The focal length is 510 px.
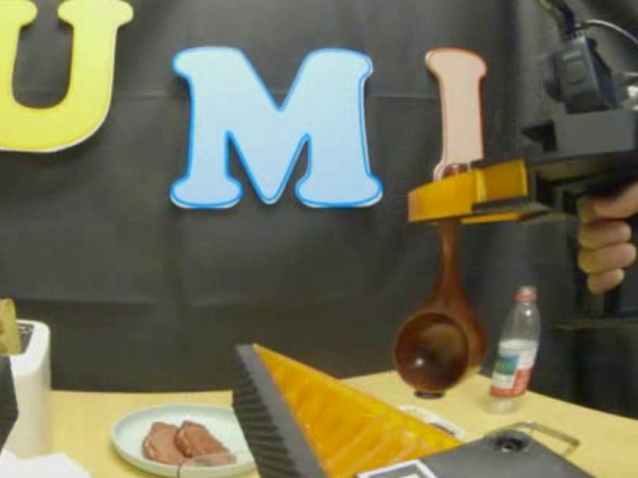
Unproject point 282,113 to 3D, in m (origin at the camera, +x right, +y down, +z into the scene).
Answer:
(-0.061, -0.256, 0.882)

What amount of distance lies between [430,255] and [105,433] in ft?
2.247

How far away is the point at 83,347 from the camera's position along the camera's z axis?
0.804 meters

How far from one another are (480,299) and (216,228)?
54.4cm

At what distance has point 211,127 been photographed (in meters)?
0.844

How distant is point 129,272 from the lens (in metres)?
0.819

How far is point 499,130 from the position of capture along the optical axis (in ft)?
3.147

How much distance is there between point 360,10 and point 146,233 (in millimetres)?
659

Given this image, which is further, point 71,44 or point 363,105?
point 363,105

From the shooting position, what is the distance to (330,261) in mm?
933

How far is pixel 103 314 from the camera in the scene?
0.810 meters

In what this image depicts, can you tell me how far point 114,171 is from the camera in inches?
31.41

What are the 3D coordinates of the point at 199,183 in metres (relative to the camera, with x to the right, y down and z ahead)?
(-0.207, -0.109, 0.844)

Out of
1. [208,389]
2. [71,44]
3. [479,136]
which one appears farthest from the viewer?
[479,136]

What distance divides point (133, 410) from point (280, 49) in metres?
0.780

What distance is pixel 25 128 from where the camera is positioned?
2.380 feet

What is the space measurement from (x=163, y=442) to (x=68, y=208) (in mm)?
477

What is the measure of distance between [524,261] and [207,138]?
2.186 ft

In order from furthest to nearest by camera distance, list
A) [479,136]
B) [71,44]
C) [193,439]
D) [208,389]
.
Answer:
[479,136]
[208,389]
[71,44]
[193,439]

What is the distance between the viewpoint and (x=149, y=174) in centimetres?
81.7

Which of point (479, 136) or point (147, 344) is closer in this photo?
point (147, 344)

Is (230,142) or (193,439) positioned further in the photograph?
(230,142)

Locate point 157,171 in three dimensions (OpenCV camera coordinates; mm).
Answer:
(-278, -132, 821)
